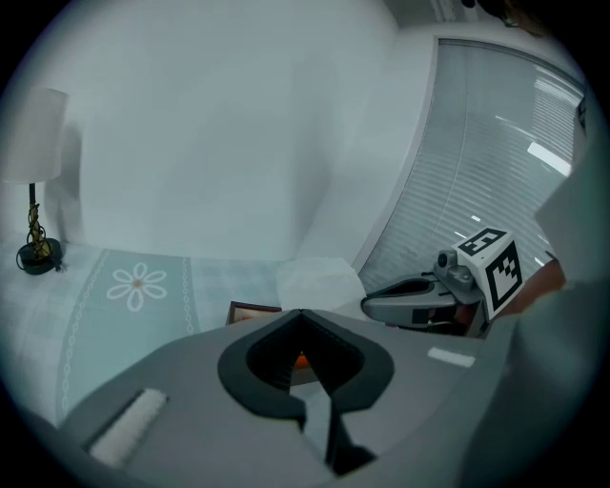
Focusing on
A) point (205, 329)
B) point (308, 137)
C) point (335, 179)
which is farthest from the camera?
point (335, 179)

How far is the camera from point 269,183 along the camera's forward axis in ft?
1.546

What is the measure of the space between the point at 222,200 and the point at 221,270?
224mm

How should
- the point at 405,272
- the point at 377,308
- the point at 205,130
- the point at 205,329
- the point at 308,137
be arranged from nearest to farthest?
the point at 377,308 → the point at 205,329 → the point at 205,130 → the point at 405,272 → the point at 308,137

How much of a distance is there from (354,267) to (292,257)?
317 millimetres

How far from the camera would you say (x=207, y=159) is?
31.6 centimetres

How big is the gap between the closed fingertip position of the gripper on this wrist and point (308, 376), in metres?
0.220

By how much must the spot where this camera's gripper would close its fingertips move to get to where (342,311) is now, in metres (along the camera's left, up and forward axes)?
(-0.037, -0.027, 0.048)

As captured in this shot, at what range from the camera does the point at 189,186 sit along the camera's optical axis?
318 millimetres

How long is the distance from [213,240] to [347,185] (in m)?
0.563

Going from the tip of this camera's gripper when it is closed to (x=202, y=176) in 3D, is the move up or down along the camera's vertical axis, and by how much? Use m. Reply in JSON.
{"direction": "up", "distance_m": 0.239}

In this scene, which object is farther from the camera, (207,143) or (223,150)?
(223,150)

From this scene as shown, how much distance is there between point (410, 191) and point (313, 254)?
1.566 feet

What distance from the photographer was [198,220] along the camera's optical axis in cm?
37.9

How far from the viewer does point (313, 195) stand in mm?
618

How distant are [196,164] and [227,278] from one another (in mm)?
345

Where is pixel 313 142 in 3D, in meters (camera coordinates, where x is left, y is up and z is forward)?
(-0.033, 0.390, 0.488)

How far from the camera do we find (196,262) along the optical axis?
400mm

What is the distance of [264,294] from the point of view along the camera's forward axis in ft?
1.408

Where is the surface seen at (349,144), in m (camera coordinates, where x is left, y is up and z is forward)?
(-0.209, 0.463, 0.578)

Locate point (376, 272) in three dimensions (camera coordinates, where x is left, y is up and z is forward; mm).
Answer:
(-264, -105, 486)

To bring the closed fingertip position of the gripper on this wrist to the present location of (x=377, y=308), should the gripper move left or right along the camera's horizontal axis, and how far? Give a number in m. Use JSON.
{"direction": "right", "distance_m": 0.074}

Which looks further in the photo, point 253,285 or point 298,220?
point 298,220

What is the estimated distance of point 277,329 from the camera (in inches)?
2.87

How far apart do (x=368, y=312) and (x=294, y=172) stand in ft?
1.683

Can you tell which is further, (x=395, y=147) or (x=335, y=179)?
(x=335, y=179)

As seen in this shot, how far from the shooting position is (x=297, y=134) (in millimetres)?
438
